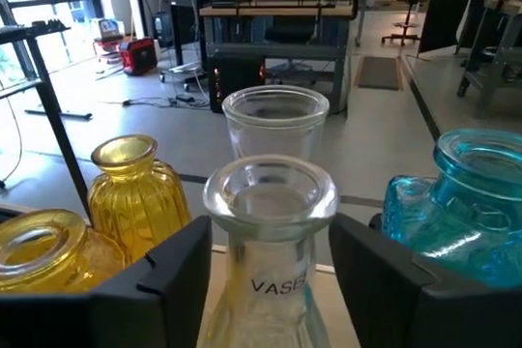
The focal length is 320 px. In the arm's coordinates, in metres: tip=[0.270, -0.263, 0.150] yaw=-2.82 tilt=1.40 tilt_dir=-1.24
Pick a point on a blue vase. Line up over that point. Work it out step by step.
Blue vase: at (464, 217)
Where the gripper would land: (272, 228)
Offset right in the image ~ 0.079 m
Offset up in the image ~ 0.016 m
Image right, in the arm's axes = (cos(yaw), sin(yaw)) = (cos(-2.82), sin(-2.82)) = (-0.949, -0.316)
Image up, in the arm's axes = (-sin(yaw), cos(yaw)) = (0.316, -0.949)
Move = offset right * image right + offset up * image up = 0.079 * (-0.949, -0.316) + 0.016 * (0.316, -0.949) = (-0.070, -0.040) m
Goal = tip + move = (0.270, -0.263) + (-0.070, -0.040) = (0.200, -0.303) m
Length of the move = sqrt((-0.070)**2 + (-0.040)**2) = 0.081 m
Lined up already (within 0.02 m)? 0.081 >= 0.02, so no
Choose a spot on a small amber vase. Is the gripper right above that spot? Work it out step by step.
Small amber vase: at (135, 196)
Where the gripper would land: (272, 228)
Offset right in the image ~ -0.071 m
Offset up in the image ~ 0.058 m
Image right, in the arm's axes = (cos(yaw), sin(yaw)) = (cos(-2.82), sin(-2.82)) = (-0.949, -0.316)
Image up, in the arm's axes = (-sin(yaw), cos(yaw)) = (0.316, -0.949)
Move = offset right * image right + offset up * image up = -0.071 * (-0.949, -0.316) + 0.058 * (0.316, -0.949) = (0.086, -0.033) m
Goal = tip + move = (0.270, -0.263) + (0.086, -0.033) = (0.356, -0.296) m
Length of the move = sqrt(0.086**2 + (-0.033)**2) = 0.092 m
Lined up (within 0.02 m)? 0.092 >= 0.02, so no
